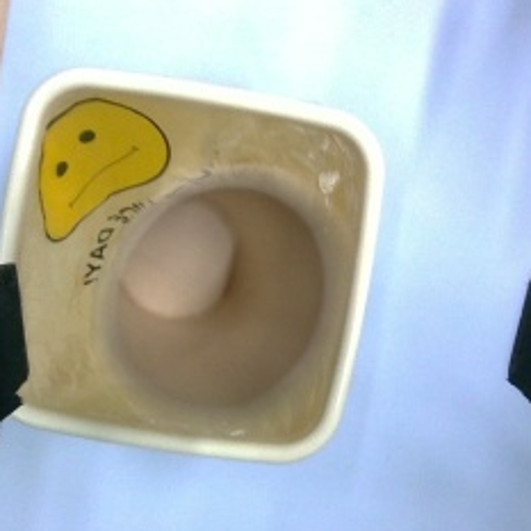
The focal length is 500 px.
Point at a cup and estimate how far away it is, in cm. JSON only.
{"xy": [190, 231], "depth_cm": 33.9}
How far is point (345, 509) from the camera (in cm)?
36.4
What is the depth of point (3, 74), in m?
0.355
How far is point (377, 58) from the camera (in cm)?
35.5
